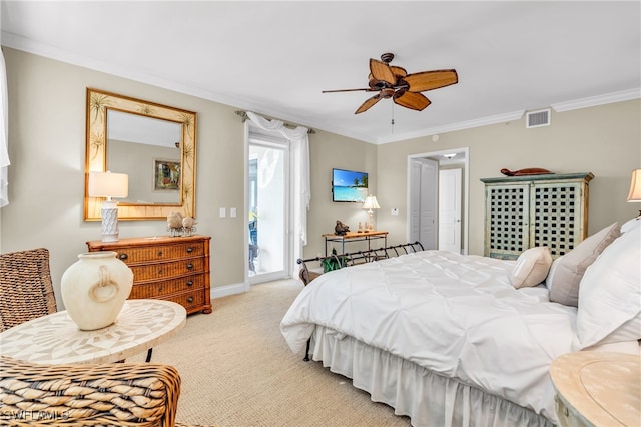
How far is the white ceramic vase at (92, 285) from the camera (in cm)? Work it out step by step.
Edges: (96, 251), (96, 329)
True size ≈ 27.9 cm
Apparent size = 329 - 251 = 78 px
Focal length ≈ 300 px
Distance from the camera = focal length × true size / apparent size = 300 × 27.9 / 78 = 107.3 cm
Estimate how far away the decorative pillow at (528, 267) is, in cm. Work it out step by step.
Edges: (512, 267), (550, 267)
True size ≈ 23.7 cm
Apparent size = 550 - 512 = 38 px
Distance from the camera = focal length × true size / apparent size = 300 × 23.7 / 38 = 187.1 cm
